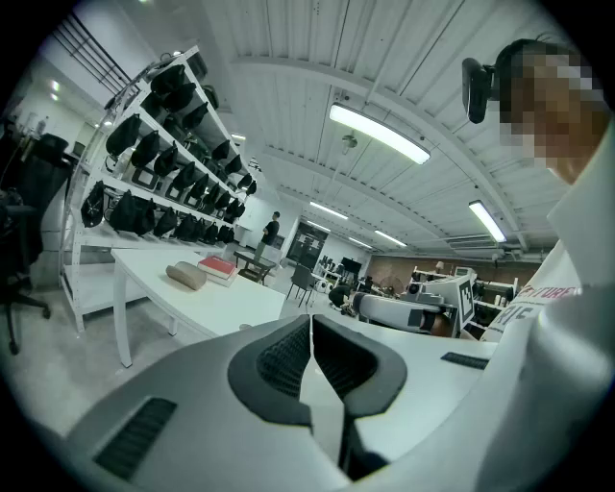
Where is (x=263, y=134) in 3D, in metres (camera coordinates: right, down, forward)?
(-0.870, -2.164, 2.389)

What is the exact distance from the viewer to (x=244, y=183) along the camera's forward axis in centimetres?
183.6

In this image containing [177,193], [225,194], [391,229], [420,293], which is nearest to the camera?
[420,293]

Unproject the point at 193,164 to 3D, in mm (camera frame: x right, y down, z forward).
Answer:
(-943, -653, 925)

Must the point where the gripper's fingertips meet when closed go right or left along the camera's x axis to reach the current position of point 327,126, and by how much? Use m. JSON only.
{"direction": "right", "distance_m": 0.270}

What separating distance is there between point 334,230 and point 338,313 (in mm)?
2426

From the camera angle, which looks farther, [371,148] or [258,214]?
[258,214]

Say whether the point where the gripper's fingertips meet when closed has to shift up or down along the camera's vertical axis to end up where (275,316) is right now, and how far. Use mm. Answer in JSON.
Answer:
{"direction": "down", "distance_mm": 287}

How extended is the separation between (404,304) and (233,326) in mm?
516

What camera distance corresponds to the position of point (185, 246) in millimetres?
1288

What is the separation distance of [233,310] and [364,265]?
4.687 meters

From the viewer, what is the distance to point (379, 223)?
4246mm

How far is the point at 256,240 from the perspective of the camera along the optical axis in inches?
176.76

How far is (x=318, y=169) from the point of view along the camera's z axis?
2.776 m

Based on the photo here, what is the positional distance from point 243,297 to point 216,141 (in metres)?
1.647

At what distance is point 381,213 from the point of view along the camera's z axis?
11.860ft

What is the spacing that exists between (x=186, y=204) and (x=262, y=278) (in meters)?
1.682

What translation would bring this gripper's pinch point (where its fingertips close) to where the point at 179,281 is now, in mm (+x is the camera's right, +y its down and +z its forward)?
(-536, 100, 360)

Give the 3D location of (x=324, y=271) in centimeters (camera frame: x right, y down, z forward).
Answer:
(52.0, 88.7, 457.1)

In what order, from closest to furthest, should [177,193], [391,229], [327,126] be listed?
1. [177,193]
2. [327,126]
3. [391,229]

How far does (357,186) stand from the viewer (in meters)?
2.785

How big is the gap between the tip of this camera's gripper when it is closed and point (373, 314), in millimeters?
66

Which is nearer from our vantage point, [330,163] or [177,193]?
[177,193]

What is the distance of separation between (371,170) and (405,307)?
2.765 m

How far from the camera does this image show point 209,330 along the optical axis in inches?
13.93

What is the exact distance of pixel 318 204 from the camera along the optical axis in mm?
4008

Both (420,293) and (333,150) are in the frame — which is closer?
(420,293)
